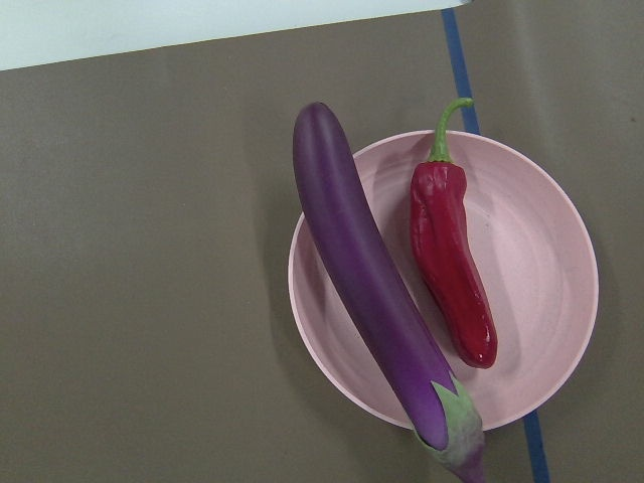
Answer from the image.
- the point at (456, 192) depth estimate: 31cm
- the point at (460, 136) distance from lens: 33cm
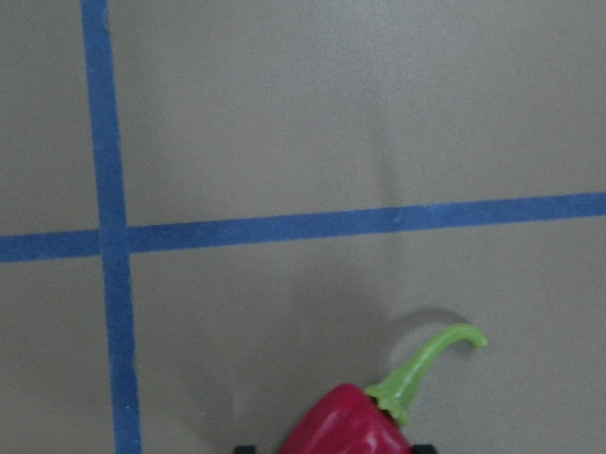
- the point at (254, 323) depth estimate: 17cm
- the point at (114, 20) distance from lens: 17cm
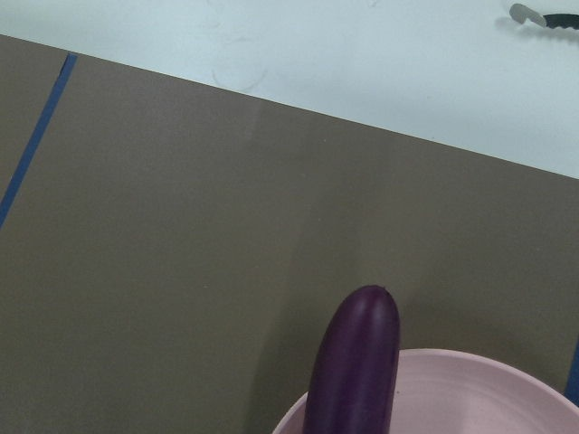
- the point at (412, 374) depth estimate: 23cm
- the point at (256, 228) distance from lens: 29cm
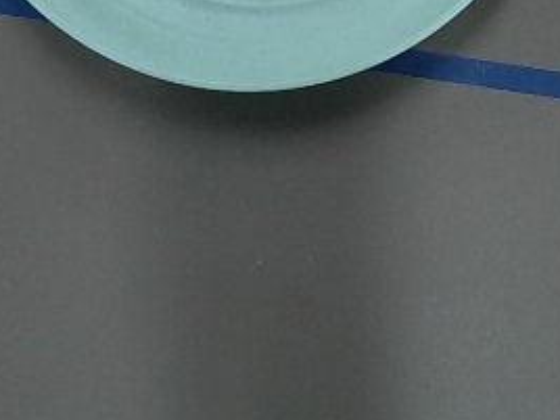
- the point at (558, 122) depth estimate: 36cm
- the point at (544, 180) distance from lens: 36cm
